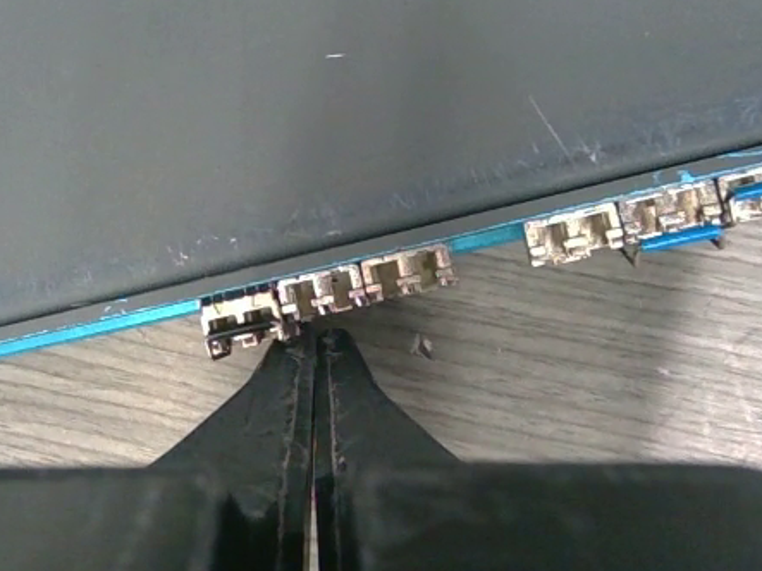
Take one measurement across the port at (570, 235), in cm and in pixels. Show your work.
Real span ≈ 1.3 cm
Edges: (527, 247), (622, 223)
Apparent span = sqrt((622 - 527)^2 + (247 - 223)^2) = 98 px
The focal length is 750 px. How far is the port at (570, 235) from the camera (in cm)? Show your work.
Depth = focal length * real span / apparent span = 750 * 1.3 / 98 = 9.9 cm
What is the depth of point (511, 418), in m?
0.146
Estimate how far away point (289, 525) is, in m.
0.065
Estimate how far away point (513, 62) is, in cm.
9.8
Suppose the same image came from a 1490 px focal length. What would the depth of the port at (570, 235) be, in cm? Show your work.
Depth = focal length * real span / apparent span = 1490 * 1.3 / 98 = 19.8 cm
